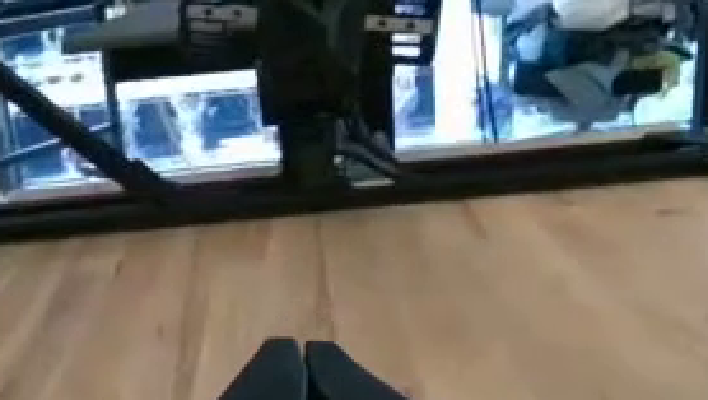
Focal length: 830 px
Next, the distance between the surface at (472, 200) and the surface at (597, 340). around 28 centimetres
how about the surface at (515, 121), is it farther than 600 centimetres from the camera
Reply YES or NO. NO
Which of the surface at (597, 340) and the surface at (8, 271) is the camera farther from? the surface at (8, 271)
